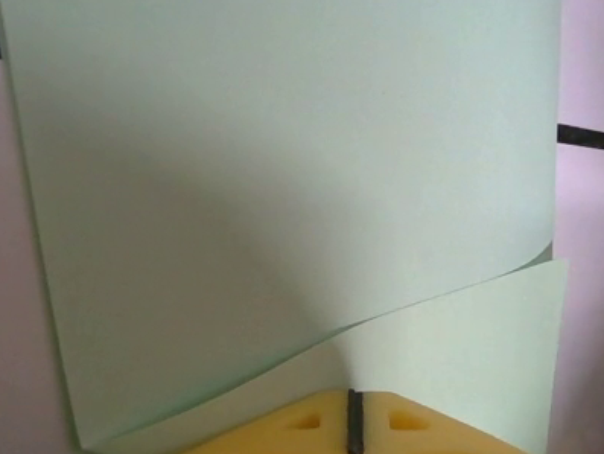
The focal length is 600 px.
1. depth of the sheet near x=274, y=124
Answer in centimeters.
8.1
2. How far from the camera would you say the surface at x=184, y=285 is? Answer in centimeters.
7.7
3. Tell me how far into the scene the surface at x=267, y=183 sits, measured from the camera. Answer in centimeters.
8.2
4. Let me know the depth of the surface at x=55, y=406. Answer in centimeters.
7.0
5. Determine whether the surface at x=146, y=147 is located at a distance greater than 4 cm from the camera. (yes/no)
Yes.
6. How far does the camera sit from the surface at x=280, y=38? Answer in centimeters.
7.9
